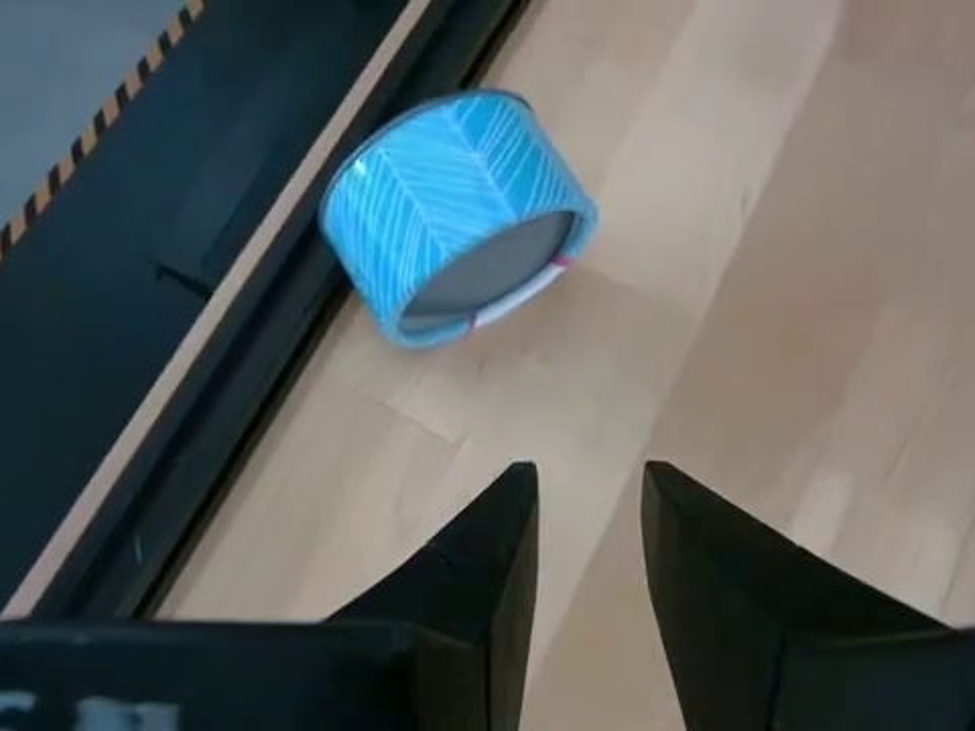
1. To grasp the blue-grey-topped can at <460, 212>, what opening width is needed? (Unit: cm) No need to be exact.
6 cm
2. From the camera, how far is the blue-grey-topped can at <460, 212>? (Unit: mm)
140 mm
